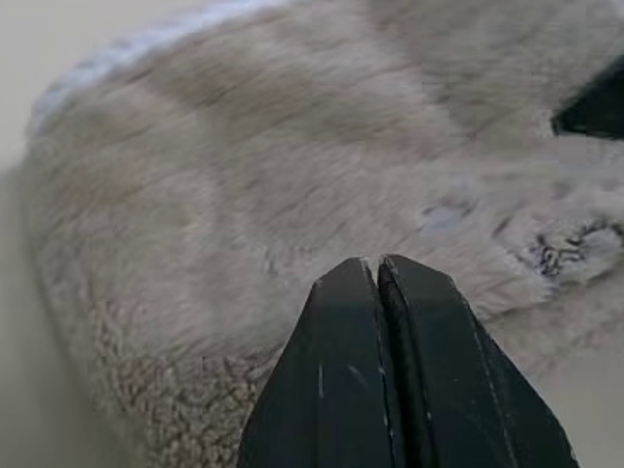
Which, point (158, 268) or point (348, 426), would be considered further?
point (158, 268)

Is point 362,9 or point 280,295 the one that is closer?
point 280,295

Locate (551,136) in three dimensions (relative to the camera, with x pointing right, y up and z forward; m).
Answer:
(0.056, 0.023, 0.159)

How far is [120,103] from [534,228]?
9.3cm

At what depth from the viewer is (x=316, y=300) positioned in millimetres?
79

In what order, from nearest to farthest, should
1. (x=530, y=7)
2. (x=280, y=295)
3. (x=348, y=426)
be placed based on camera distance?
(x=348, y=426) < (x=280, y=295) < (x=530, y=7)

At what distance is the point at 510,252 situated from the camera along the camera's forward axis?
13.7 centimetres

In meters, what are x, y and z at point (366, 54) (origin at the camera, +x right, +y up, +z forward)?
(0.013, 0.044, 0.164)

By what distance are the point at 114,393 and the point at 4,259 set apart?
0.058 meters

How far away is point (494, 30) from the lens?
16.7 cm

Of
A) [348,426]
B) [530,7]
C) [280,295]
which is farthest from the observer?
[530,7]

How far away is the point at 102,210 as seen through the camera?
0.141 m

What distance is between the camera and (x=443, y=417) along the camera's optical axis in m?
0.064

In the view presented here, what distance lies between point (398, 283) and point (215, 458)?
43 mm

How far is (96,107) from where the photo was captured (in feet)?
0.482

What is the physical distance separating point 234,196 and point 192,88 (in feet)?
0.090

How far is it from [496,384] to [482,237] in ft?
0.254

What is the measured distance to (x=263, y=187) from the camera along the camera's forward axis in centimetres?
14.8

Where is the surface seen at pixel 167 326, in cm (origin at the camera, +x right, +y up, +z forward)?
(-2.6, -1.6, 12.0)

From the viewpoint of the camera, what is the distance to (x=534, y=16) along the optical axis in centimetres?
16.6

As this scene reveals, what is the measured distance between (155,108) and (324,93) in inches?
1.52

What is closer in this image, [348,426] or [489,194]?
[348,426]

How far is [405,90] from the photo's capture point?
16.3 centimetres
